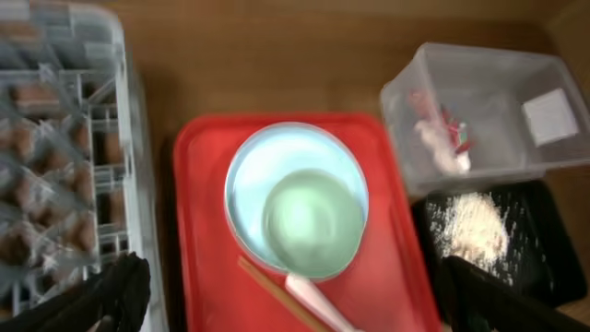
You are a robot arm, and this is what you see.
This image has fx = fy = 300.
Which direction, right or left, would a robot push the red serving tray at x=380, y=294 to get it to the thin wooden stick at x=275, y=290?
A: right B: left
B
The round plate at x=289, y=148 is the target. Which way does the red serving tray at x=380, y=294 have to move in the image to reach it, right or left?
A: right B: left
B
In the image, going from the thin wooden stick at x=275, y=290 to the round plate at x=289, y=148, is the direction up or down?
A: down B: up
B
